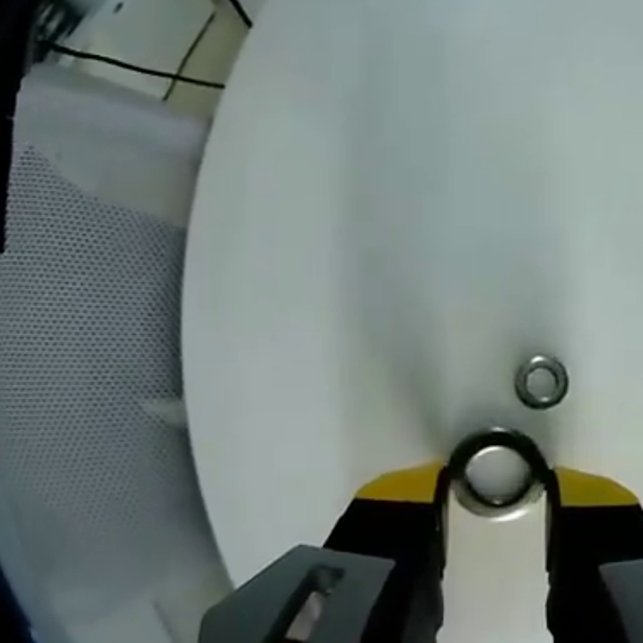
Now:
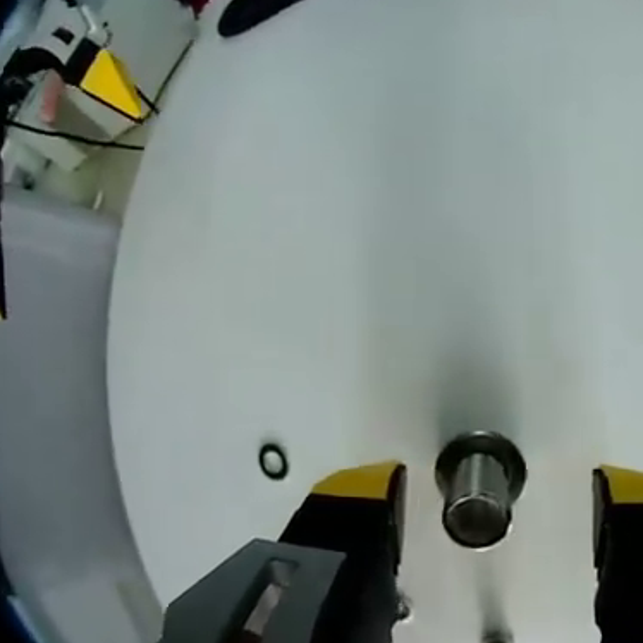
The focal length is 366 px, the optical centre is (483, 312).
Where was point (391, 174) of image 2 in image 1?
[629, 69]
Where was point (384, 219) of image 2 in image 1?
[637, 106]
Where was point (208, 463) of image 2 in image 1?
[394, 411]
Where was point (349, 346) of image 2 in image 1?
[633, 226]
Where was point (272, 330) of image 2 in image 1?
[522, 208]
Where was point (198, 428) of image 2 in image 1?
[375, 360]
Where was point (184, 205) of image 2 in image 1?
[329, 81]
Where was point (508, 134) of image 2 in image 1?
out of view
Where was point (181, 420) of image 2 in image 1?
[337, 352]
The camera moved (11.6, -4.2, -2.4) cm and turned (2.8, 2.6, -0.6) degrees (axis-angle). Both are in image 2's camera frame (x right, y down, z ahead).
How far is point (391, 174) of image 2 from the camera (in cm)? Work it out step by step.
Same point in image 1: (629, 69)
Lens distortion: too large to triangulate
Estimated depth ~ 17.6 cm
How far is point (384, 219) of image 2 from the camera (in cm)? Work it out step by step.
Same point in image 1: (637, 106)
Lens distortion: too large to triangulate
Estimated depth ~ 17.2 cm
